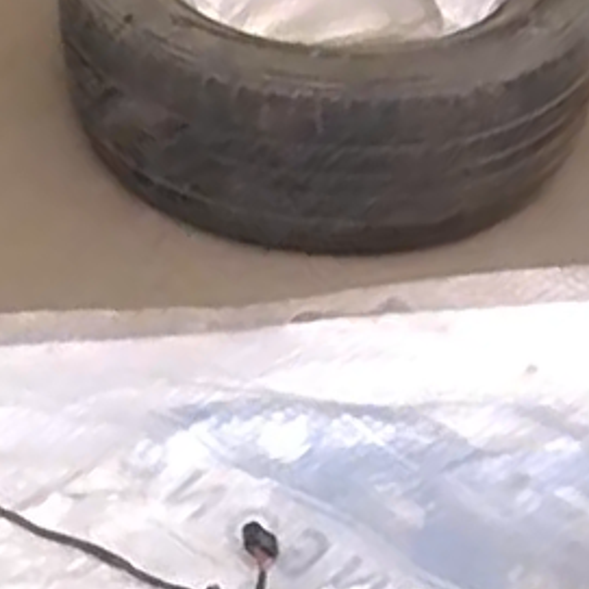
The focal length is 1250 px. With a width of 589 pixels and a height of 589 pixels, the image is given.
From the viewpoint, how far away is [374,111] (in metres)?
1.179

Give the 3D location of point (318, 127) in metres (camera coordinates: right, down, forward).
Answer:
(0.023, -0.159, 1.184)

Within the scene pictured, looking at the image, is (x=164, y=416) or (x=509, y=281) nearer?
(x=164, y=416)

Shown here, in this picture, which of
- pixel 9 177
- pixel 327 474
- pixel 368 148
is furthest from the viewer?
pixel 9 177

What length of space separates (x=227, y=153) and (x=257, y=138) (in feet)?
0.150

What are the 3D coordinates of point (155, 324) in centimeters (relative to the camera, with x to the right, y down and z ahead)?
(-13.7, 3.0, 122.4)

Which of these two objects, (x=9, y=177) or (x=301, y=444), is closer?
(x=301, y=444)

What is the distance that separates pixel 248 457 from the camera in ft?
3.611

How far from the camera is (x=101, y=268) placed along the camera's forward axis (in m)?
1.347

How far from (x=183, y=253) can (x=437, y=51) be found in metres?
0.343

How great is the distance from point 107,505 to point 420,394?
1.012 feet

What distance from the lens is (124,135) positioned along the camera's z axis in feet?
4.271

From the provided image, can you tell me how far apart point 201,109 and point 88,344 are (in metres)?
0.252

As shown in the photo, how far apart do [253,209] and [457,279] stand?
0.218m

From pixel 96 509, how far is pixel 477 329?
407 millimetres

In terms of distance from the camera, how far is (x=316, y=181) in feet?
4.021

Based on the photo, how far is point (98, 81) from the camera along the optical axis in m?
1.274

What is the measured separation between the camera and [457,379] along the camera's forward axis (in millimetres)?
1177

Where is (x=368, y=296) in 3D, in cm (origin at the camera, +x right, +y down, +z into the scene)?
(7.3, 0.2, 123.7)

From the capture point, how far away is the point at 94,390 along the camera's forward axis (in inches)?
45.21

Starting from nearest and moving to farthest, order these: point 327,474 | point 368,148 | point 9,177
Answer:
point 327,474 < point 368,148 < point 9,177

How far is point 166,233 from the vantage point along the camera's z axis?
1.350 m

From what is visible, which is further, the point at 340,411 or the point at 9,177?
the point at 9,177
